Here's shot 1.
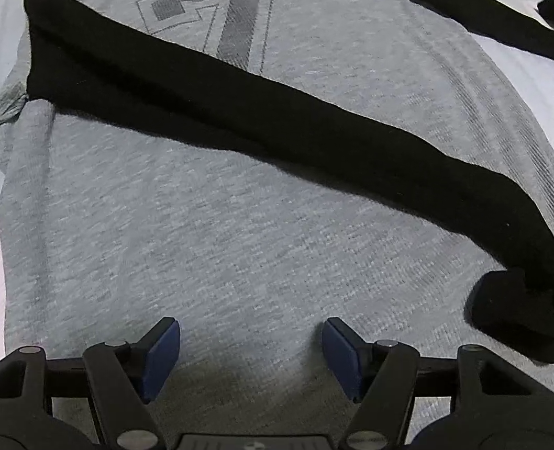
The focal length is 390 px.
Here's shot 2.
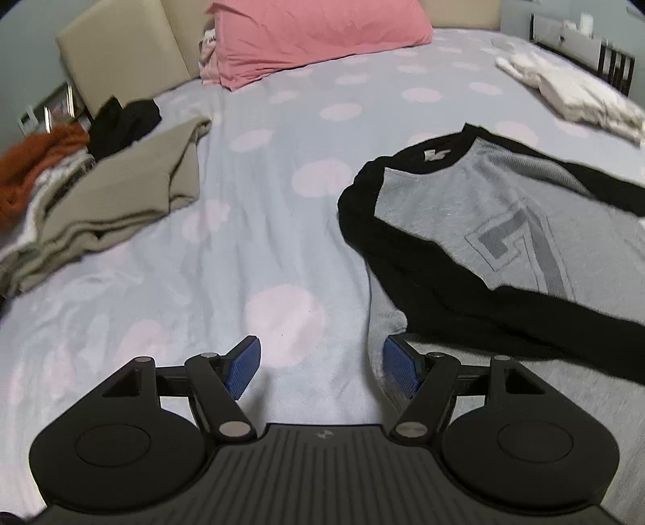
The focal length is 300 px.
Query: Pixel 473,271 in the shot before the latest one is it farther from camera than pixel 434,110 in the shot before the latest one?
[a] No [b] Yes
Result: [a] No
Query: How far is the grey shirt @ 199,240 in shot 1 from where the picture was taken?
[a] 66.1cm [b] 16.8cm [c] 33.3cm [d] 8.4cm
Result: [b] 16.8cm
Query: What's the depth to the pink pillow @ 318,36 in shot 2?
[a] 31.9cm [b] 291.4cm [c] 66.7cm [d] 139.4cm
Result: [c] 66.7cm
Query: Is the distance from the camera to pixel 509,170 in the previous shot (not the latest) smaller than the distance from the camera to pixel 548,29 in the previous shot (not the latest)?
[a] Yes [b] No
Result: [a] Yes
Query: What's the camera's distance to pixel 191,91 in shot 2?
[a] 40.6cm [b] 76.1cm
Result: [b] 76.1cm
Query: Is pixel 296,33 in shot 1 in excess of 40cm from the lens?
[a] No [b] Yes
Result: [a] No
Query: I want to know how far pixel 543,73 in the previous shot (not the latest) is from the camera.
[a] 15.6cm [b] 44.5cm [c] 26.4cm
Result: [c] 26.4cm
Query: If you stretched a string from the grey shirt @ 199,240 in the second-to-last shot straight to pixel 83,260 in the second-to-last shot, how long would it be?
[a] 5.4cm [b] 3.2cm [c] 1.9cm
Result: [a] 5.4cm
